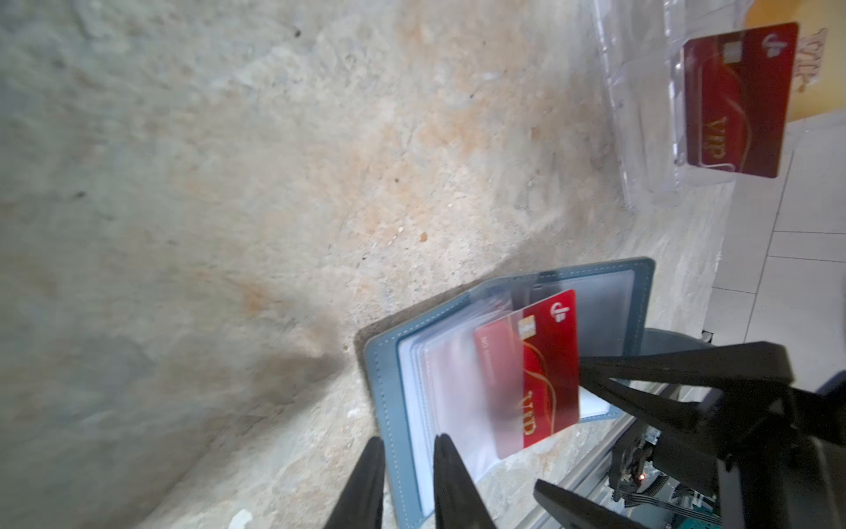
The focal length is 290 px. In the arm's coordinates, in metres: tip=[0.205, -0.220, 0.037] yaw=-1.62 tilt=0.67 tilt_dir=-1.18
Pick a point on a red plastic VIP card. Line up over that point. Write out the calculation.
Red plastic VIP card: at (738, 67)
Going straight down, the gripper lands at: (358, 402)
Error right in the picture ≈ 0.220 m
Error up in the picture ≈ 0.148 m
Picture right, in the arm's axes = (cos(yaw), sin(yaw)) = (cos(-1.62), sin(-1.62)) = (-0.049, -0.999)
Picture up, in the arm's axes = (-sin(yaw), cos(yaw)) = (0.999, -0.049)
Move = error right × picture right + error up × picture up = 0.220 × (-0.049, -0.999) + 0.148 × (0.999, -0.049) = (0.137, -0.227) m
Target = tip + move = (0.205, -0.220) + (0.137, -0.227) = (0.342, -0.447) m
Distance to move = √(0.137² + (-0.227)²) = 0.265 m
Lined up to begin with (within 0.02 m)? 0.265 ≥ 0.02, so no
